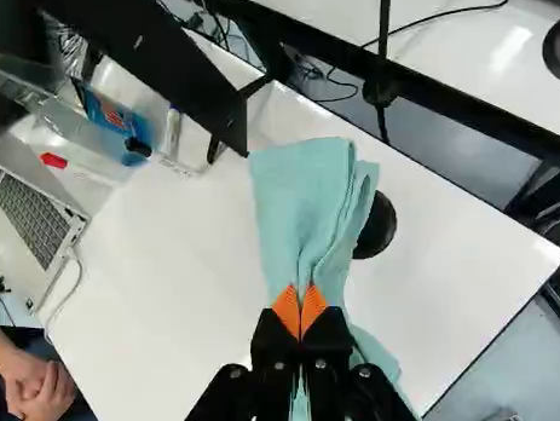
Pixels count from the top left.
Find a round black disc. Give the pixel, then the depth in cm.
column 379, row 228, 33.8 centimeters

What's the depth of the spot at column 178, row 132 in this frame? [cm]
50.9 centimeters.

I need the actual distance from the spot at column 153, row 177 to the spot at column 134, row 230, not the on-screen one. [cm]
9.5 centimeters.

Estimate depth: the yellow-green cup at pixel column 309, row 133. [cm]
No yellow-green cup visible.

